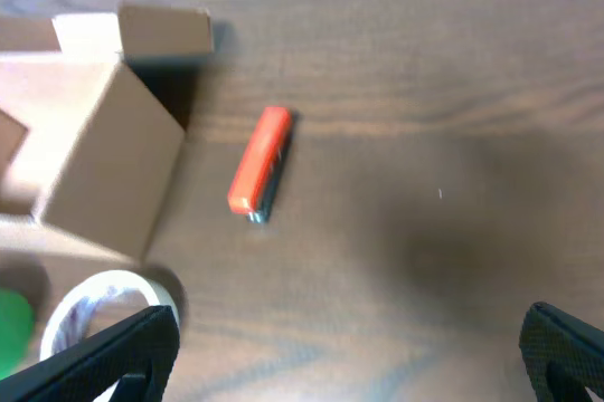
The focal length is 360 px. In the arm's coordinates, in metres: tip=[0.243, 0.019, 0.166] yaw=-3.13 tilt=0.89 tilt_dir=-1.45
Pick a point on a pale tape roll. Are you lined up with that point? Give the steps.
Pale tape roll: at (110, 284)
Where the gripper would land, going straight down: (381, 359)
Error right in the image ≈ -0.214 m
Error up in the image ≈ 0.053 m
Image right, in the arm's axes = (cos(yaw), sin(yaw)) = (cos(-3.13), sin(-3.13)) = (-1.000, -0.012)
Image up, in the arm's axes = (-sin(yaw), cos(yaw)) = (0.012, -1.000)
Move = error right · image right + error up · image up = -0.214 · (-1.000, -0.012) + 0.053 · (0.012, -1.000) = (0.215, -0.050) m
Goal = tip + move = (0.243, 0.019) + (0.215, -0.050) = (0.458, -0.031) m
Length of the move = √(0.215² + (-0.050)²) = 0.221 m
Lined up (within 0.02 m)? 0.221 ≥ 0.02, so no
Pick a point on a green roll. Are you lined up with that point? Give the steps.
Green roll: at (12, 317)
Where the gripper would land, going straight down: (381, 359)
Error right in the image ≈ -0.285 m
Error up in the image ≈ 0.028 m
Image right, in the arm's axes = (cos(yaw), sin(yaw)) = (cos(-3.13), sin(-3.13)) = (-1.000, -0.012)
Image up, in the arm's axes = (-sin(yaw), cos(yaw)) = (0.012, -1.000)
Move = error right · image right + error up · image up = -0.285 · (-1.000, -0.012) + 0.028 · (0.012, -1.000) = (0.285, -0.025) m
Goal = tip + move = (0.243, 0.019) + (0.285, -0.025) = (0.528, -0.006) m
Length of the move = √(0.285² + (-0.025)²) = 0.286 m
Lined up (within 0.02 m)? 0.286 ≥ 0.02, so no
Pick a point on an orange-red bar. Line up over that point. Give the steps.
Orange-red bar: at (266, 141)
Where the gripper would land, going straight down: (381, 359)
Error right in the image ≈ -0.086 m
Error up in the image ≈ 0.163 m
Image right, in the arm's axes = (cos(yaw), sin(yaw)) = (cos(-3.13), sin(-3.13)) = (-1.000, -0.012)
Image up, in the arm's axes = (-sin(yaw), cos(yaw)) = (0.012, -1.000)
Move = error right · image right + error up · image up = -0.086 · (-1.000, -0.012) + 0.163 · (0.012, -1.000) = (0.088, -0.162) m
Goal = tip + move = (0.243, 0.019) + (0.088, -0.162) = (0.331, -0.143) m
Length of the move = √(0.088² + (-0.162)²) = 0.184 m
Lined up already (within 0.02 m)? 0.184 ≥ 0.02, so no
